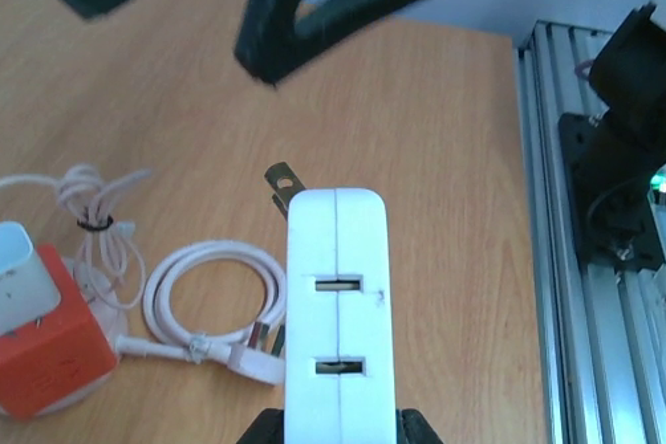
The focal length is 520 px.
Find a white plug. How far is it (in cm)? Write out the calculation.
Location: (340, 436)
Edges: (287, 352), (392, 352)
Size in the image = 392 - 287 = 105 px
Real size ≈ 1.6 cm
Distance = focal length * real size / size in the image = 520 * 1.6 / 105 = 7.9 cm
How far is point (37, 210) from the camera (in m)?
0.413
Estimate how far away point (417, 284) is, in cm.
39.8
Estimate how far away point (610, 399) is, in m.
0.352
